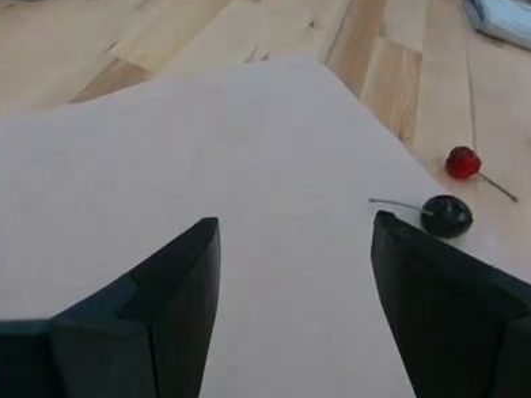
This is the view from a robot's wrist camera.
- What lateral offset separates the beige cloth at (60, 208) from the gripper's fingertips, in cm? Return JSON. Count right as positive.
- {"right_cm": -9.9}
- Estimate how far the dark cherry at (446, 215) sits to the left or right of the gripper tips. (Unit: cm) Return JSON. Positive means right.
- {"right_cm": 9.3}
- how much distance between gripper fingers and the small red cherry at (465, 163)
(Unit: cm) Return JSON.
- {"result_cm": 21.2}
